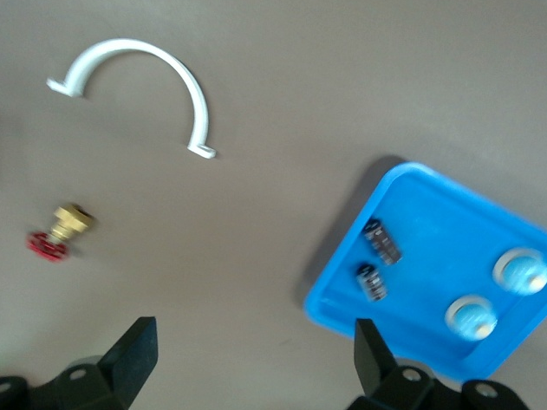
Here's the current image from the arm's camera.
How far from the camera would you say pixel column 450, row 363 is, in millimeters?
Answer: 525 mm
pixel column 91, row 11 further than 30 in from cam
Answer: no
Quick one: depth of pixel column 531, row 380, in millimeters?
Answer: 565 mm
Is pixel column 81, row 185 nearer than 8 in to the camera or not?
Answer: no
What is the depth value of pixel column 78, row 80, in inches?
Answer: 15.3 in
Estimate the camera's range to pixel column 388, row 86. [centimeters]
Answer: 40.7 cm
